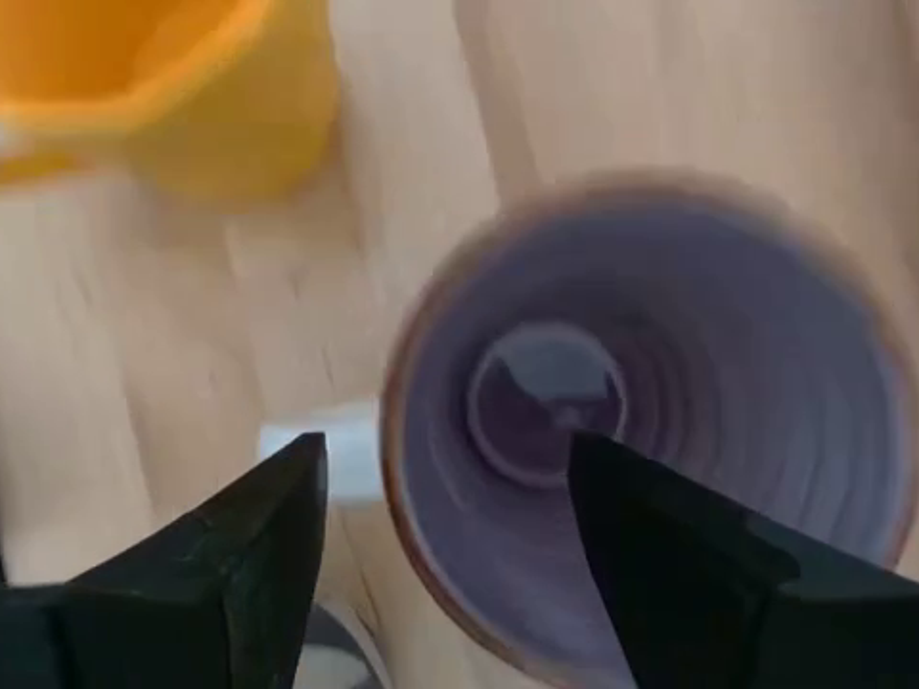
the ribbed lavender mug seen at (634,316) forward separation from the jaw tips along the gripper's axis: 4.8 centimetres.
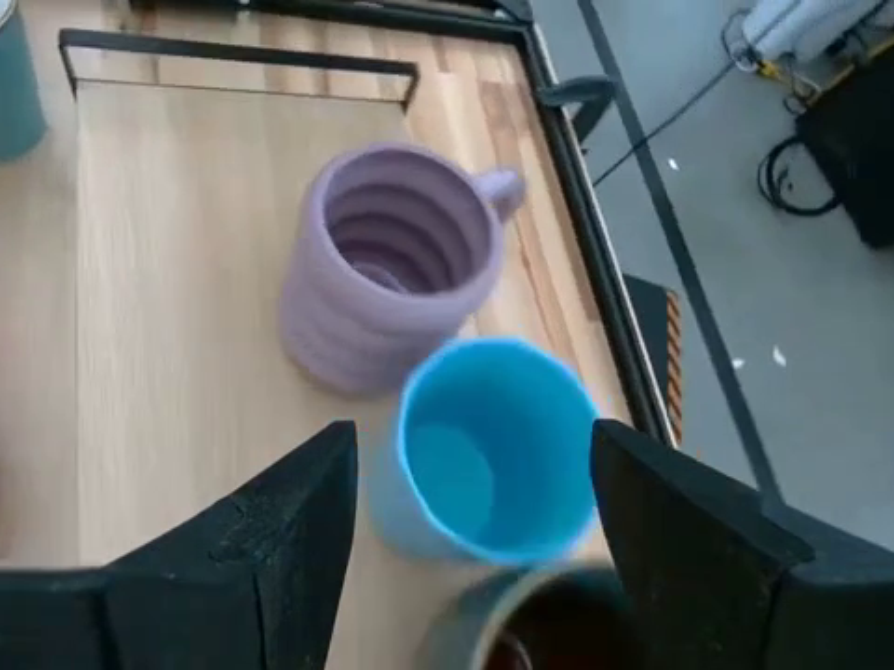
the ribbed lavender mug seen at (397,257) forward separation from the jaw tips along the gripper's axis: 19.5 centimetres.
